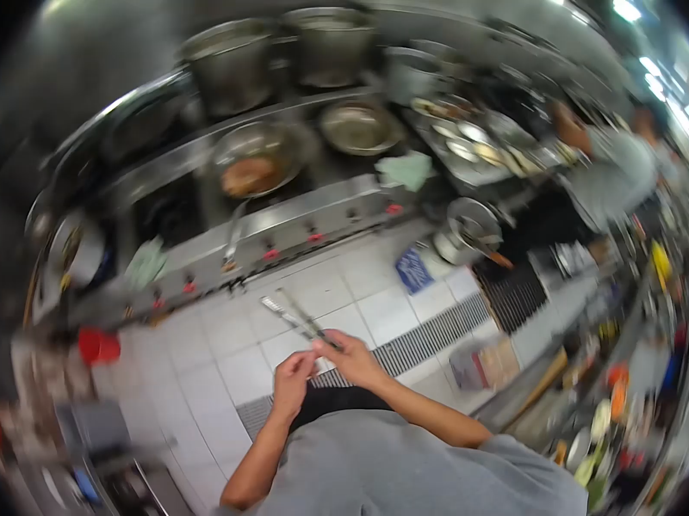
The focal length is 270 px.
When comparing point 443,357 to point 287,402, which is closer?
point 287,402

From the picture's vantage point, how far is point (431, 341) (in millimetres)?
1467

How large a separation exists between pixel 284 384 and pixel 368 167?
765 millimetres

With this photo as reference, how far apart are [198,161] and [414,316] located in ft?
4.553

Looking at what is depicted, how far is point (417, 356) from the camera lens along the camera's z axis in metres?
1.420

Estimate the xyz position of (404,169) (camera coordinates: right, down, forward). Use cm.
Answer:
(22.6, -33.5, 94.6)

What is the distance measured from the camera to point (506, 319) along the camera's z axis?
159.1 cm

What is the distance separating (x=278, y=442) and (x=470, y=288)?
63.51 inches

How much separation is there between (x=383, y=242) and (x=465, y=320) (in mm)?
750

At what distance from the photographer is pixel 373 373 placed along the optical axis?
1.299ft

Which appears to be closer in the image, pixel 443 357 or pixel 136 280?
pixel 136 280

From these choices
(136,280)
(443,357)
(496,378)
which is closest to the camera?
(136,280)

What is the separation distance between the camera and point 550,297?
1.598 metres

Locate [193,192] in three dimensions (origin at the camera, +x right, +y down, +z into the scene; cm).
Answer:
(-55.3, -24.7, 84.0)

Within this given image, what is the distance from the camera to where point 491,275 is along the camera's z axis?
1.695 m

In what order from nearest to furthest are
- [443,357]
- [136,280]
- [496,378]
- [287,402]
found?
[287,402], [136,280], [496,378], [443,357]

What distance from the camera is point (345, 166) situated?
908mm

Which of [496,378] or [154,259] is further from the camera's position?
[496,378]

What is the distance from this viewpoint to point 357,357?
0.413 meters

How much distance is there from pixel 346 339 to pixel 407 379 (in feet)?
3.743

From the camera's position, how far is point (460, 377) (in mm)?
1341

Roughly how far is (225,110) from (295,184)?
442 mm

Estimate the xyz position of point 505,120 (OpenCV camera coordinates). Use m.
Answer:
(0.859, -0.749, 1.083)
